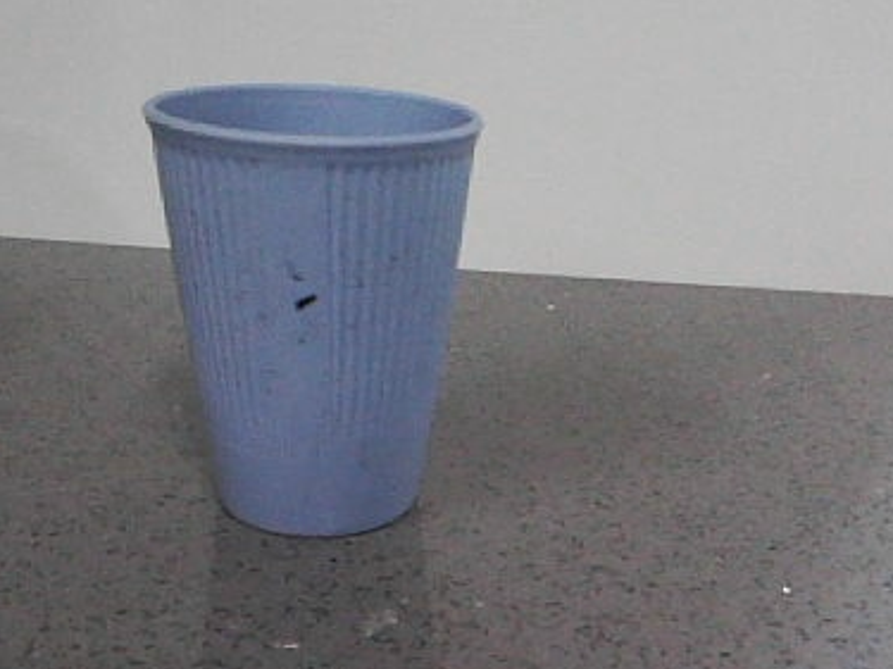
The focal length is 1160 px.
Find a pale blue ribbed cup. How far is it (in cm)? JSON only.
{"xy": [315, 198], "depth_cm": 26.2}
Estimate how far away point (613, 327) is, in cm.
48.9
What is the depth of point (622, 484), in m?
0.357
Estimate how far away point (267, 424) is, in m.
0.295
